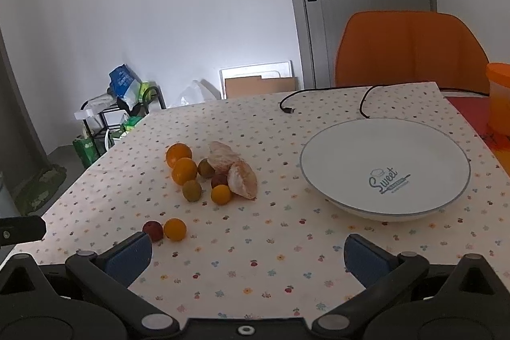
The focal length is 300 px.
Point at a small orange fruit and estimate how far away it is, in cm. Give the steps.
Location: (178, 150)
Edge pixels: (165, 160), (189, 147)
Size in pixels = √((189 − 165)² + (160 − 147)²) = 27 px
True size ≈ 4.2 cm
Distance = focal length × true size / size in pixels = 300 × 4.2 / 27 = 46.7 cm
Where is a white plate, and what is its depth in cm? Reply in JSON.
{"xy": [377, 168], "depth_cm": 36.3}
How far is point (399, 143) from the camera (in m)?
0.38
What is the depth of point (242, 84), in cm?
186.2
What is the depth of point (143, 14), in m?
1.80
